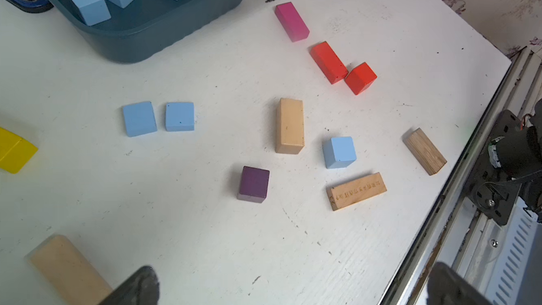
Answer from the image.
Does reaching the neighbour cube at <254, 180> mean moving the hand left or right?
Options: right | left
left
How much approach distance remains between the fingertips and the neighbour cube at <254, 180>?
Options: 17.4 cm | 26.3 cm
17.4 cm
Is the small matte sky-blue cube at <338, 148> positioned less than 20 cm from the arm's fingertips?
Options: Yes | No
No
